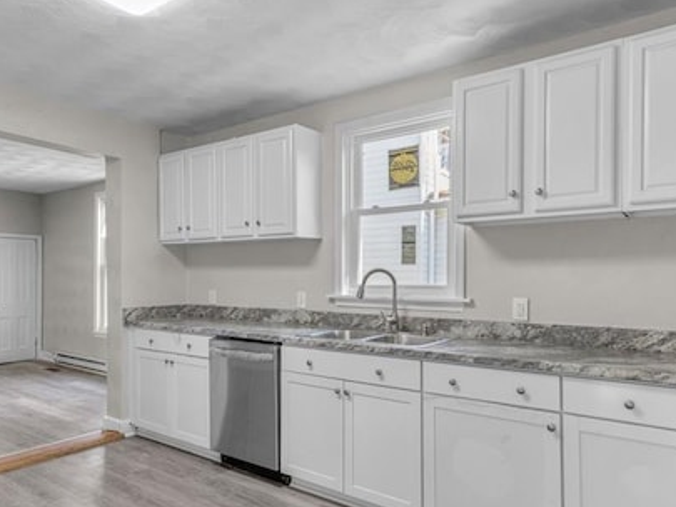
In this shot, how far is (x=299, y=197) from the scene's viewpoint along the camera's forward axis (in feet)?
11.8

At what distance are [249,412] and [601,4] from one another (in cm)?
281

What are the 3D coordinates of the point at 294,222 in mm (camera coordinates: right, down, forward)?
(-294, -201, 3581)

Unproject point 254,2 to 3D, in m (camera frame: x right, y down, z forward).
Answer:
(-0.38, -1.12, 2.46)

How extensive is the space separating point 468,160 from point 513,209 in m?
0.34

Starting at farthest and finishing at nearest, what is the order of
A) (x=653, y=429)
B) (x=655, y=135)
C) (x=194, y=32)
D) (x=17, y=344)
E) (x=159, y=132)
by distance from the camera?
(x=17, y=344), (x=159, y=132), (x=194, y=32), (x=655, y=135), (x=653, y=429)

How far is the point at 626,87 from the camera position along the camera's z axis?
2.38 metres

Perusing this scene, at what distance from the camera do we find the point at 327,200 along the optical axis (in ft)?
12.3

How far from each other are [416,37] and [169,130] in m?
2.47

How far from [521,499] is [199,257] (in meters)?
3.19

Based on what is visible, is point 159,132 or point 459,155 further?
point 159,132

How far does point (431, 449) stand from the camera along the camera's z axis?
8.13ft

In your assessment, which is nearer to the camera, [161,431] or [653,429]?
[653,429]

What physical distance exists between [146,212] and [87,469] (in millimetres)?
1990

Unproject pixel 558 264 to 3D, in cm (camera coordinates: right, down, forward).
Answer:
(114, 6, 283)

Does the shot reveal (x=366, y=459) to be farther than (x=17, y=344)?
No

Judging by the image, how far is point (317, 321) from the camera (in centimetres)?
373

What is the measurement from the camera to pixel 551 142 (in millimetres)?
2557

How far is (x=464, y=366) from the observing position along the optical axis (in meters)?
2.40

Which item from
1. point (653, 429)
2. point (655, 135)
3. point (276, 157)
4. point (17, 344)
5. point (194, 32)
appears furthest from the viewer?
point (17, 344)

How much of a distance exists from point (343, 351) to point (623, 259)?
1.44 meters

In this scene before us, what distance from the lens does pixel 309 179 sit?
12.1 feet

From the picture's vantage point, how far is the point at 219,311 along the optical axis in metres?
4.35
